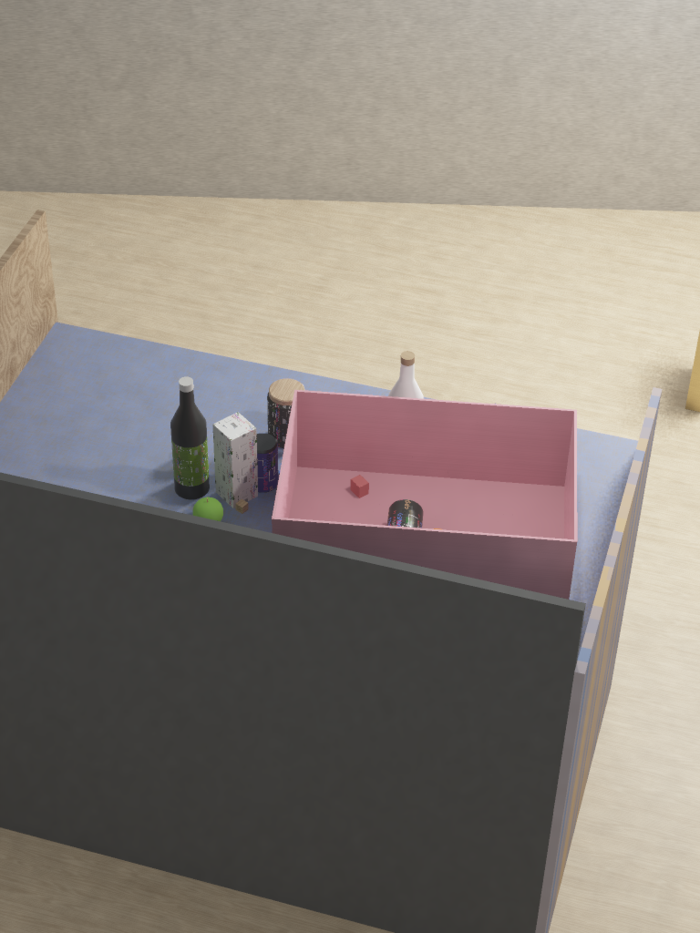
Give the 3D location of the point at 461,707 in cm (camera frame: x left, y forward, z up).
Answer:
(-21.8, 354.1, -47.1)

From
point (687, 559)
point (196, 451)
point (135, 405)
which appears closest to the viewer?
point (196, 451)

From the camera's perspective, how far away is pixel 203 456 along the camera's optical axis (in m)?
3.866

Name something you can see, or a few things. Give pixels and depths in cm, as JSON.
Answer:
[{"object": "block", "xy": [359, 486], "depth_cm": 391.6}, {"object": "bottle", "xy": [190, 445], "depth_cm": 382.5}]

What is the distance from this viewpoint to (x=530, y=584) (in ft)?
11.904

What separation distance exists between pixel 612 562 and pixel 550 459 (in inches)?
15.72

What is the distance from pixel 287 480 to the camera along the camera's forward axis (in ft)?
12.448

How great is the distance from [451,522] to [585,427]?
163.2 cm

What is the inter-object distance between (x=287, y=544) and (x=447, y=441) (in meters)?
0.658

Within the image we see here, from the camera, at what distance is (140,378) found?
4.231 metres

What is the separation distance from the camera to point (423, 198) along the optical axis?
627.7 centimetres

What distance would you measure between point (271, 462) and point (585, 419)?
5.891ft

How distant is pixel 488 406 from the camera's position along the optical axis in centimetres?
384.3

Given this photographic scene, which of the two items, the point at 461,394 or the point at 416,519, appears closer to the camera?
the point at 416,519

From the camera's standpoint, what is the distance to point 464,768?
12.010ft

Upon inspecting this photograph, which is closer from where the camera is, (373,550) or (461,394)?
(373,550)

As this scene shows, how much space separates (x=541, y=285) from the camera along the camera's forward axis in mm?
5950

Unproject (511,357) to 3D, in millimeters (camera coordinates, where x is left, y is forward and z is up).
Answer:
(-506, 5668, 340)
